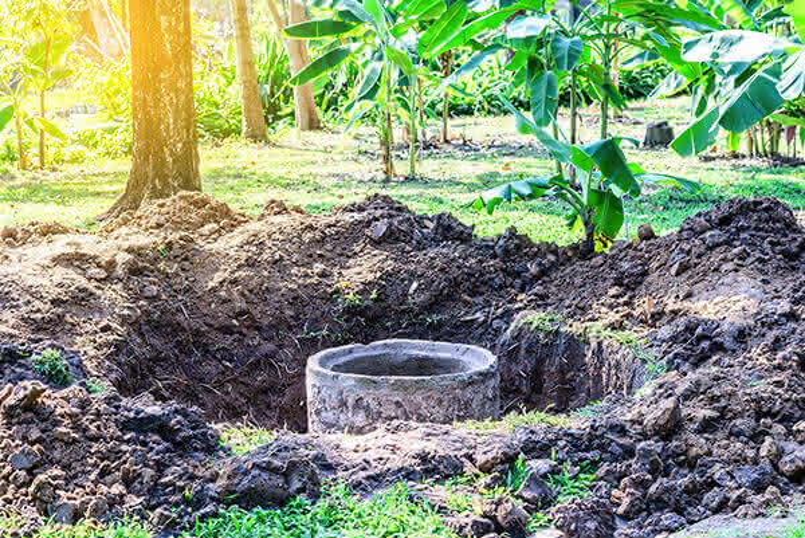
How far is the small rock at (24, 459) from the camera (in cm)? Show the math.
Edge pixels: (11, 467), (36, 450)
Actual size ~ 11.7 cm
Size in pixels = sqrt((36 - 11)**2 + (467 - 450)**2) = 30 px
Focal length ~ 1100 px
Distance from the camera = focal length * actual size / size in pixels = 1100 * 11.7 / 30 = 429.0 cm
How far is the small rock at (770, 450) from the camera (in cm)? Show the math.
Edge pixels: (776, 439), (766, 460)
Actual size ~ 8.8 cm
Size in pixels = sqrt((776 - 766)**2 + (460 - 439)**2) = 23 px
Distance from the camera = focal length * actual size / size in pixels = 1100 * 8.8 / 23 = 420.9 cm
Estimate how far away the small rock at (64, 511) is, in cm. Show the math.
Edge pixels: (52, 512), (77, 512)
Actual size ~ 8.8 cm
Size in pixels = 77 - 52 = 25 px
Distance from the camera = focal length * actual size / size in pixels = 1100 * 8.8 / 25 = 387.2 cm
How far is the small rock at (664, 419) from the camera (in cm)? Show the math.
Edge pixels: (665, 399), (664, 436)
Actual size ~ 15.0 cm
Size in pixels = sqrt((665 - 664)**2 + (436 - 399)**2) = 37 px
Distance from the camera = focal length * actual size / size in pixels = 1100 * 15.0 / 37 = 445.9 cm
